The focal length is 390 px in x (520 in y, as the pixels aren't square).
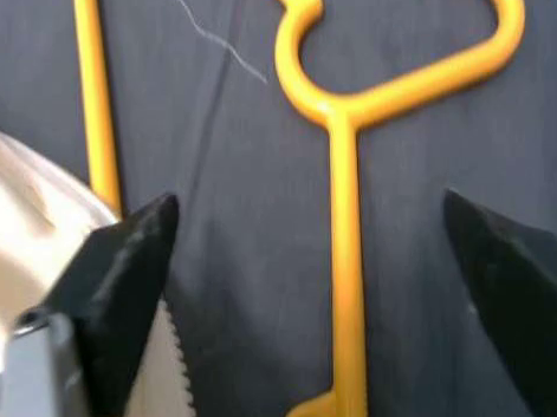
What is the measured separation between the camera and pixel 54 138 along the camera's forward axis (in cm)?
16.7

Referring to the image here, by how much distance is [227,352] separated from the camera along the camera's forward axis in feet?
0.454

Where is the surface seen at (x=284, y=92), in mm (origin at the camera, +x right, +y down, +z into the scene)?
(3, -40, 177)

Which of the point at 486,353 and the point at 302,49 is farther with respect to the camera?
the point at 302,49

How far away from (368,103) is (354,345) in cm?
7.8

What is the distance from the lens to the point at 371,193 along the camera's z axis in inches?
6.19

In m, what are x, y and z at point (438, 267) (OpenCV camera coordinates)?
(0.061, 0.017, 0.147)

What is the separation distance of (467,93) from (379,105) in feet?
0.145

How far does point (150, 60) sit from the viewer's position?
0.185m

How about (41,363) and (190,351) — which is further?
(190,351)

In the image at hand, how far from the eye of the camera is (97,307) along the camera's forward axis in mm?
82

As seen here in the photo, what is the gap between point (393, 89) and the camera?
16.8 cm

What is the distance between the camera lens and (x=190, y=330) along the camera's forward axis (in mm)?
142

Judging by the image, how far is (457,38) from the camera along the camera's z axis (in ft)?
0.612

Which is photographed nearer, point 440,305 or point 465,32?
point 440,305

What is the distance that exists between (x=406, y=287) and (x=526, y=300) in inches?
2.00

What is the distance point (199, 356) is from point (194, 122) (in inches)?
3.04

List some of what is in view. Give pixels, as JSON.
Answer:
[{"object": "orange hanger", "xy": [341, 178]}]
